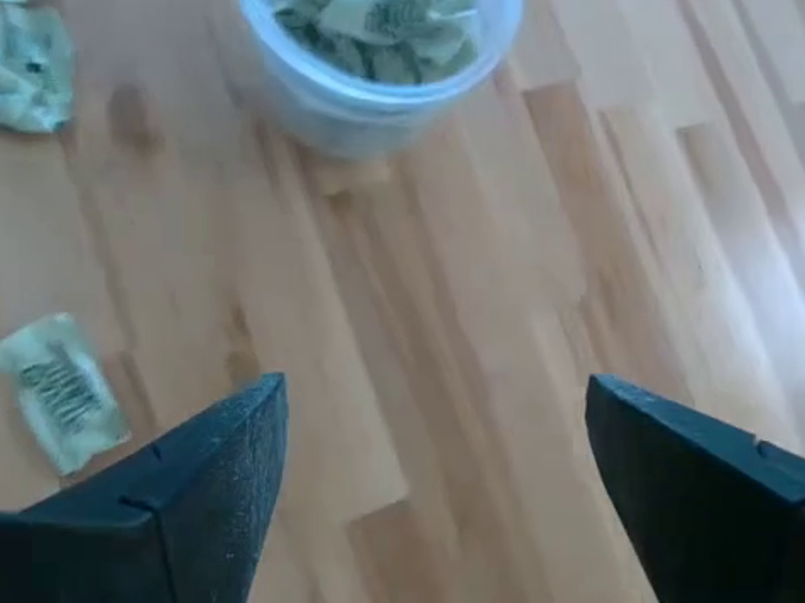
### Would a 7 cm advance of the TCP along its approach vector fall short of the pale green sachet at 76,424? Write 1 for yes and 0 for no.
1

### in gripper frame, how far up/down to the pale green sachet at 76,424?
down by 6.6 cm

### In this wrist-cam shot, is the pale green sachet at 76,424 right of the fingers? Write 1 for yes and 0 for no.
0

